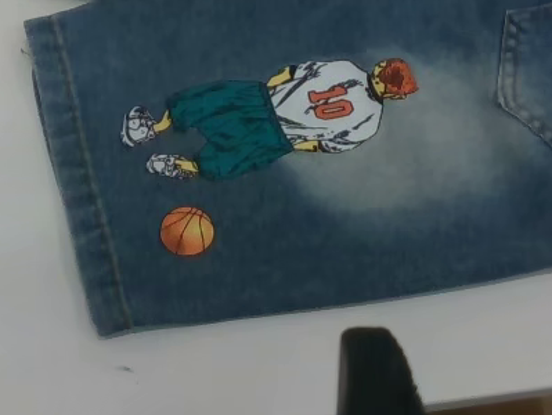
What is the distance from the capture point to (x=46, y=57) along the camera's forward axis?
0.41 meters

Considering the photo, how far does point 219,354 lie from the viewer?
35.7 cm

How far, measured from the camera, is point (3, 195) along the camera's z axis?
1.254 ft

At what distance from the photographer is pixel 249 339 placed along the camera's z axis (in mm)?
361

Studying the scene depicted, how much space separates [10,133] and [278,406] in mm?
179

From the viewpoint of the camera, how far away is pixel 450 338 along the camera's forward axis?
1.191ft

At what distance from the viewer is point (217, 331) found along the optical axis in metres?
0.36

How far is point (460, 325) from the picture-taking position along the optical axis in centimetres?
36.6

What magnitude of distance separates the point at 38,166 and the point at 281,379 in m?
0.15

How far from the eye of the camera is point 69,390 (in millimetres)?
348

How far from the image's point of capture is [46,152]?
1.286 ft

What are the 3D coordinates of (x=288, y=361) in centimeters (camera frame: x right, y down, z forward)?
(0.5, 6.5, 35.7)

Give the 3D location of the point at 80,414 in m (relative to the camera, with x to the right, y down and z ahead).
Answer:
(-0.080, 0.085, 0.344)

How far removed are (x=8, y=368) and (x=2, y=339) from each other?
1.3 cm

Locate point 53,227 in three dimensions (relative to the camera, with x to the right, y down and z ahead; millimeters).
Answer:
(-101, 9, 379)
